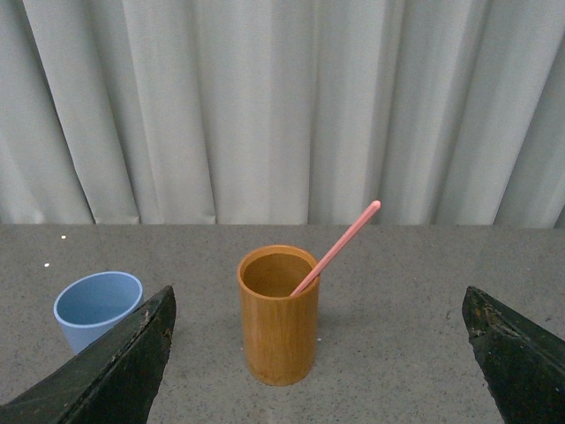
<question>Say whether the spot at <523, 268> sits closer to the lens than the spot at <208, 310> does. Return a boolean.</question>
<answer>false</answer>
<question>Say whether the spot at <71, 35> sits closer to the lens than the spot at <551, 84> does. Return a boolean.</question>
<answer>true</answer>
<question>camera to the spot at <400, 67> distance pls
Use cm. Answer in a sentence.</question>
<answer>The distance from the camera to the spot at <400, 67> is 56.7 centimeters.</answer>
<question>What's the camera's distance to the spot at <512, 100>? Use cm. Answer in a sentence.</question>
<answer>In camera coordinates, the spot at <512, 100> has a depth of 55.6 centimeters.</answer>
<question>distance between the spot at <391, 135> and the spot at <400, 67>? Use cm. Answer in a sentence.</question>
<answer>Measured point to point, the spot at <391, 135> and the spot at <400, 67> are 11.6 centimeters apart.</answer>
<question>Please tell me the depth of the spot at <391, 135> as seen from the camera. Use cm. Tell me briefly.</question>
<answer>The camera depth at the spot at <391, 135> is 63.1 centimeters.</answer>
